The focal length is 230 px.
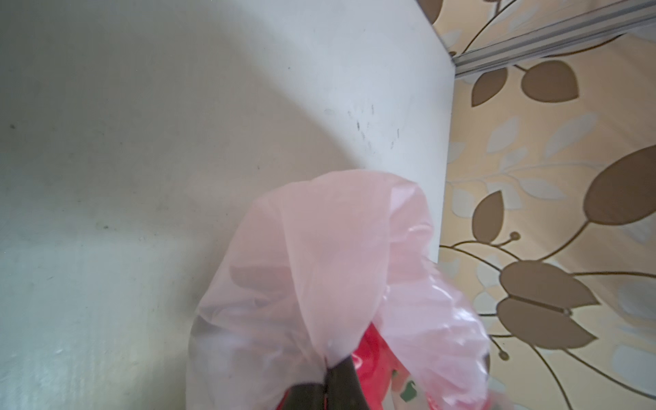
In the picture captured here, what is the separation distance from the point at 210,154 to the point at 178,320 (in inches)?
4.15

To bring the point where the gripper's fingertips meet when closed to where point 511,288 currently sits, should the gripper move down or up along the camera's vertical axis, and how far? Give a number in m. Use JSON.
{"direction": "down", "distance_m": 0.112}

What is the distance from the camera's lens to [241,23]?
16.6 cm

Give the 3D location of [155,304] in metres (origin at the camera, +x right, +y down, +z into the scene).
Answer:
(-0.106, 0.058, 0.140)

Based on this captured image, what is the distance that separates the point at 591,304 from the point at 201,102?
0.628 meters

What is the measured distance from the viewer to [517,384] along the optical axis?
17.80 inches

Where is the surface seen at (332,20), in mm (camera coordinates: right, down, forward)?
(6, -173, 231)

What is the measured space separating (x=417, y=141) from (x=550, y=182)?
0.282m

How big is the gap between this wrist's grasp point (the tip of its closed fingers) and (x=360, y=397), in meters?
0.037

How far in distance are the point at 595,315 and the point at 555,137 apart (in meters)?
0.298

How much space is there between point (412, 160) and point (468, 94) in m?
0.300

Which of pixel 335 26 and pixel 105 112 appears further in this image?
pixel 335 26

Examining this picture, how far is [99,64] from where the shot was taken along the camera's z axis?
117mm

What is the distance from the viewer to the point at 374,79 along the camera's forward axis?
28.7cm

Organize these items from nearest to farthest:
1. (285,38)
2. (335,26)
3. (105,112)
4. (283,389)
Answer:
(283,389) → (105,112) → (285,38) → (335,26)

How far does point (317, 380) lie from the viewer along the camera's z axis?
6.5 centimetres

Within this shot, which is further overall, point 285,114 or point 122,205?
point 285,114

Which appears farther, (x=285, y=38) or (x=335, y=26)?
(x=335, y=26)

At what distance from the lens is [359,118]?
271 mm

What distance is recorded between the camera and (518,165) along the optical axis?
1.529 ft

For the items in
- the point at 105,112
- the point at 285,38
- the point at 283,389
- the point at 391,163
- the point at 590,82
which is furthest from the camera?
the point at 590,82

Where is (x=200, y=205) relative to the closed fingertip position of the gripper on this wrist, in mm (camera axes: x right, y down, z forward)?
(-85, -49, 59)

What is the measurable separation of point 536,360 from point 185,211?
24.83 inches

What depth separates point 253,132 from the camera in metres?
0.178

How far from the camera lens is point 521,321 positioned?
45.1 cm

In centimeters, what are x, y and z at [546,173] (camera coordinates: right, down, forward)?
(42.0, -5.5, 43.6)

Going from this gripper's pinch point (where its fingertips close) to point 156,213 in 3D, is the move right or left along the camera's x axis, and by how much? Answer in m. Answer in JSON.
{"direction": "left", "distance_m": 0.103}
